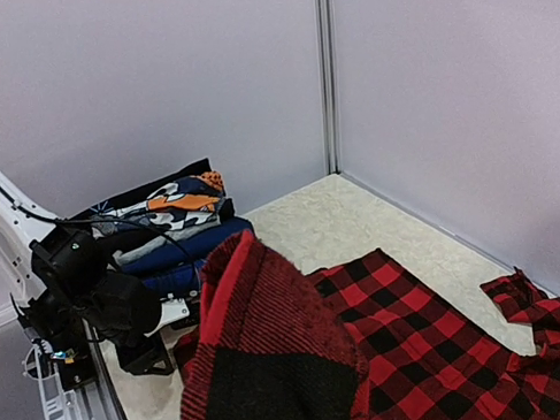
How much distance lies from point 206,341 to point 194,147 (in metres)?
0.806

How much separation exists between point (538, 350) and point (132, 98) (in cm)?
87.0

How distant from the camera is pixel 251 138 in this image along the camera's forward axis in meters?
0.924

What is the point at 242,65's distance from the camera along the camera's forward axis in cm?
82.8

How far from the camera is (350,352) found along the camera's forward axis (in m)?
0.093

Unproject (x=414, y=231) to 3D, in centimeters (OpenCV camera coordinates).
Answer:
(28.8, 4.7, 80.8)

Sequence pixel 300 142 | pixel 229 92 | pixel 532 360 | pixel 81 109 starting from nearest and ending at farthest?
1. pixel 532 360
2. pixel 81 109
3. pixel 229 92
4. pixel 300 142

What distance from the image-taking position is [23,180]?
2.185 feet

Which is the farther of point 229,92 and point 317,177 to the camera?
point 317,177

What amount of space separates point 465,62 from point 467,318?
0.446 meters

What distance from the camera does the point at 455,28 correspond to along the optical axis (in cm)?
59.7

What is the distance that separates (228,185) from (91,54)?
1.459 feet

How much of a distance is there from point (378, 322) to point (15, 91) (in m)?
0.763

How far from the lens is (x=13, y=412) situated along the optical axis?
51.1 centimetres

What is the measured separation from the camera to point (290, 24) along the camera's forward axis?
2.777 feet

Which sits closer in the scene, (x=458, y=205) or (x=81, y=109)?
(x=81, y=109)

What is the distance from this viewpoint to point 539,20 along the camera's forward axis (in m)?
0.456

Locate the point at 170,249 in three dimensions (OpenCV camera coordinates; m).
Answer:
(-0.177, 0.063, 0.617)

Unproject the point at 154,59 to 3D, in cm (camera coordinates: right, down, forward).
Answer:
(-25.4, -29.8, 71.9)

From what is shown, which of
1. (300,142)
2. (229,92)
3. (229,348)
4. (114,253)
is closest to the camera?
(229,348)

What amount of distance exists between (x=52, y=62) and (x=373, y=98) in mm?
686

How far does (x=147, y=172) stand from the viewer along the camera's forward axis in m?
0.816

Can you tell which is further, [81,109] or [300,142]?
[300,142]
